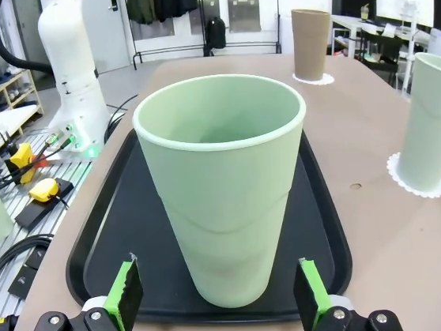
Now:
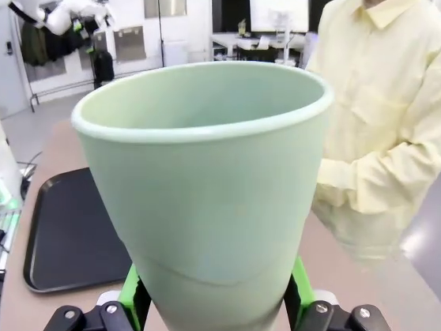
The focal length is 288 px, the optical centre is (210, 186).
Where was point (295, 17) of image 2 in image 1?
[422, 9]
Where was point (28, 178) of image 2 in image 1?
[115, 124]
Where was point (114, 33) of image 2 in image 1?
[229, 0]
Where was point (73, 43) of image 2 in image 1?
[184, 5]
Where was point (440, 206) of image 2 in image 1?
out of view
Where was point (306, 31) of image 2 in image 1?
[431, 26]
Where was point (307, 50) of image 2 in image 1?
[432, 47]
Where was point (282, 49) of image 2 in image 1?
[407, 41]
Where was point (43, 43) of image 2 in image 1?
[151, 1]
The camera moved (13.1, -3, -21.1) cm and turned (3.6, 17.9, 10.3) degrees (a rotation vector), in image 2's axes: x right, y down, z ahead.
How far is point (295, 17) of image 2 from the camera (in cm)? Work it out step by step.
Match in image 1: (422, 9)
Lens distortion: too large to triangulate
Depth ≈ 268.4 cm
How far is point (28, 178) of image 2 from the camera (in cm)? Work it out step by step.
Match in image 1: (115, 124)
Lens distortion: too large to triangulate
Depth ≈ 81.2 cm
